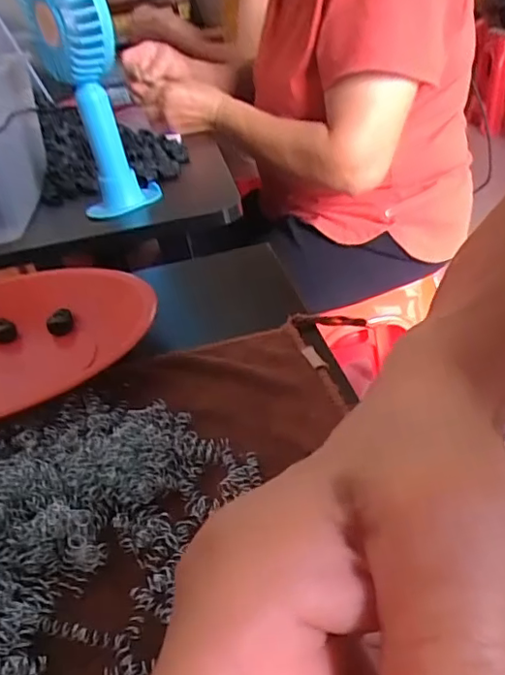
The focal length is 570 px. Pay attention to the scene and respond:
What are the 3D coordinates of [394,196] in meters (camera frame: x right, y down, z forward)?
(0.216, -0.211, 0.892)

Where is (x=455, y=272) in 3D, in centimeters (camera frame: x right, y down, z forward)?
(8.8, -2.8, 24.9)

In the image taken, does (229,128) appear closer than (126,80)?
Yes

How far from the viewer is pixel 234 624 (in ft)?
0.295

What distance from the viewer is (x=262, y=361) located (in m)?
0.337

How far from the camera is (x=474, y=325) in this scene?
7.54 inches

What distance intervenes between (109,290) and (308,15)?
60.9 centimetres

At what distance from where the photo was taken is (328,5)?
75.6cm

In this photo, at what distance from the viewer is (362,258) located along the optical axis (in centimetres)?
92.1

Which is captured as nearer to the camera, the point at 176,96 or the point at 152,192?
the point at 152,192

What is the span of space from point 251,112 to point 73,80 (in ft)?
1.054

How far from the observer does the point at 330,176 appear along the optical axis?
2.651 ft

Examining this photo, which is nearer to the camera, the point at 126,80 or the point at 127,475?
the point at 127,475

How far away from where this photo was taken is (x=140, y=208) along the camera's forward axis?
0.659m

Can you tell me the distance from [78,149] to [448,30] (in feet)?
1.678

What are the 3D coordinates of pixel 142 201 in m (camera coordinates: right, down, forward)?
(-0.120, -0.147, 0.664)

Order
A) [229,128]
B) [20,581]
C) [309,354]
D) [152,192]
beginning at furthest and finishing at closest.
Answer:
[229,128]
[152,192]
[309,354]
[20,581]

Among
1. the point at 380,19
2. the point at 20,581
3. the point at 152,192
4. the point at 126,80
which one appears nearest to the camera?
the point at 20,581

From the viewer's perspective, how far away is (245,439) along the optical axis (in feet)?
0.904

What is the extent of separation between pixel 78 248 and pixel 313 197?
45.8 centimetres

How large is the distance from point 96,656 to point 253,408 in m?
0.142

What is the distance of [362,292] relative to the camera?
3.106 feet

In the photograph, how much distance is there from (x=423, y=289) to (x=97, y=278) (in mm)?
741
